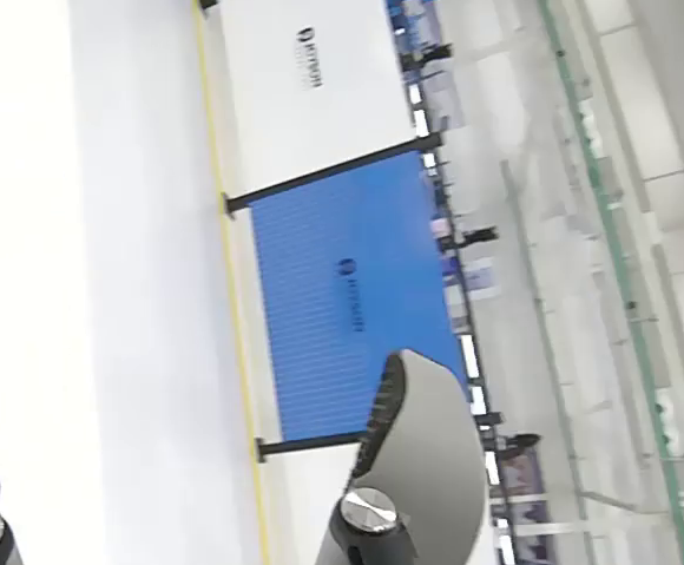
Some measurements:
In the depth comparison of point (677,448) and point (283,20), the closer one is point (283,20).
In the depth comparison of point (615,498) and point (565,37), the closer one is point (615,498).
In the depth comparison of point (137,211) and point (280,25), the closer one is point (137,211).
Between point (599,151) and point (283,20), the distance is 2.45 m.
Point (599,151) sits 4.61 m from the camera.
